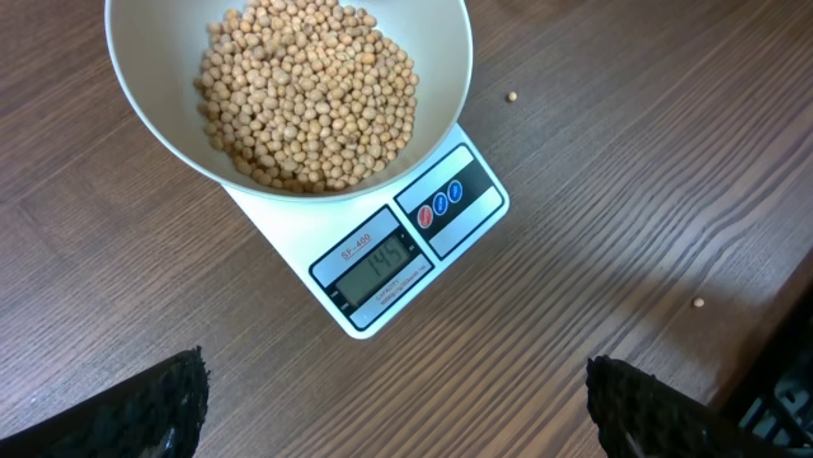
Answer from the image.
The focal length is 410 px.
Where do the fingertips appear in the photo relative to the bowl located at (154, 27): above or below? The fingertips appear below the bowl located at (154, 27) in the photo.
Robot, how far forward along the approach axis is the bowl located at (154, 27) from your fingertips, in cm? 15.1 centimeters.
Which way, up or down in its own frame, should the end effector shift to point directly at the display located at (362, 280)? Move down.
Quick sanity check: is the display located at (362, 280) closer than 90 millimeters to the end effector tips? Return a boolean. False
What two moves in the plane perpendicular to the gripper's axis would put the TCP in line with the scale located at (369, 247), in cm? Move 2.5 centimeters left and 5.8 centimeters down.
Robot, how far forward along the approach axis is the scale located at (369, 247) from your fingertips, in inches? Something like 6.6 inches.
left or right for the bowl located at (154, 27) Left!
